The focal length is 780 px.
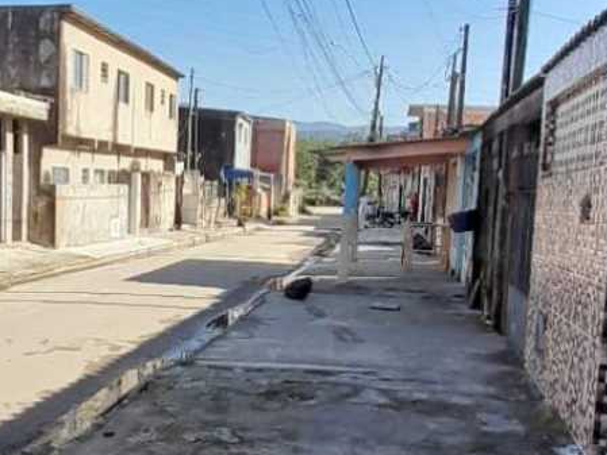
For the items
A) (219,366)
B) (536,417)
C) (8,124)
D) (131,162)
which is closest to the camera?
(536,417)

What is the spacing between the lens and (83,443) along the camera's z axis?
211 inches

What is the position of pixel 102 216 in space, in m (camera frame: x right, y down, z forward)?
(-6.77, -0.37, 25.61)

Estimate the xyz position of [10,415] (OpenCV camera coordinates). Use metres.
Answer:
(-2.56, 1.64, 6.46)

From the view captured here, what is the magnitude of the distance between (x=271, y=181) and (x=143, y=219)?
20.4 metres

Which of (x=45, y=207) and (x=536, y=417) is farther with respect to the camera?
(x=45, y=207)

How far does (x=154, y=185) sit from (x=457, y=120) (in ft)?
41.0

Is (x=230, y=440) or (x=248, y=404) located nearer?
(x=230, y=440)

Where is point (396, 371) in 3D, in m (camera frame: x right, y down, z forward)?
(0.91, 1.46, 8.00)

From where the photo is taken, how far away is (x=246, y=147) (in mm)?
52154

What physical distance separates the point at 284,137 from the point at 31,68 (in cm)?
3809

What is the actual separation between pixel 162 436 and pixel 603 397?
2.98m

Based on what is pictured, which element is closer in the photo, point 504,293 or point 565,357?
point 565,357

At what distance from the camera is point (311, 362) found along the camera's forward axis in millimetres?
8260

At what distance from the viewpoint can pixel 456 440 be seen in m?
5.81

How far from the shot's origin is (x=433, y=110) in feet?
162

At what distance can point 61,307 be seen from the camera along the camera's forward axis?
42.0 feet

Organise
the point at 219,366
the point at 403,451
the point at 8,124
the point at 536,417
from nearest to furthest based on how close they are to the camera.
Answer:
1. the point at 403,451
2. the point at 536,417
3. the point at 219,366
4. the point at 8,124

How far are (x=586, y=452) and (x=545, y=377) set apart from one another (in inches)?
63.6

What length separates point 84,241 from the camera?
24213 millimetres

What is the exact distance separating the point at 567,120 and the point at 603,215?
5.65 feet

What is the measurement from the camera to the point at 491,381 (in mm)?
7773

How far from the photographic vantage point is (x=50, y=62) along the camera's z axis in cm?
2335
